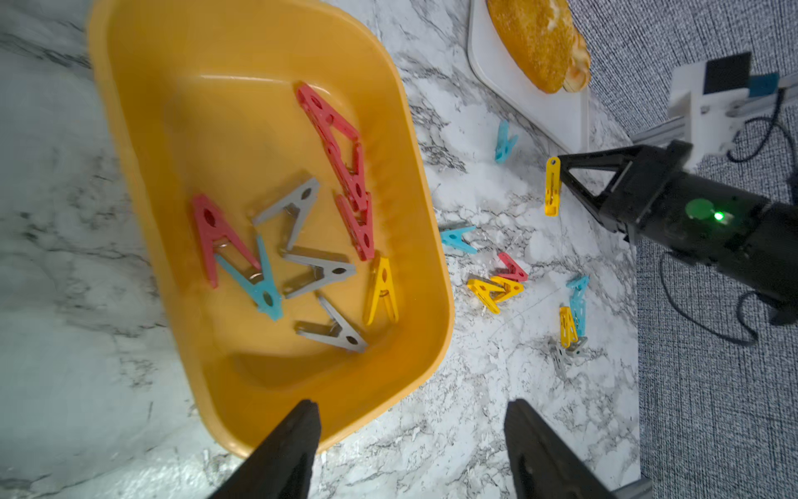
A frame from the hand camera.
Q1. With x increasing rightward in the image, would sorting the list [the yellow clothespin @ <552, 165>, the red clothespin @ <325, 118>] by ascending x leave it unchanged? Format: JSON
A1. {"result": "no"}

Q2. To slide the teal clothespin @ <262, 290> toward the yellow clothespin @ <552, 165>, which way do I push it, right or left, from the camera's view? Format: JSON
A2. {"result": "right"}

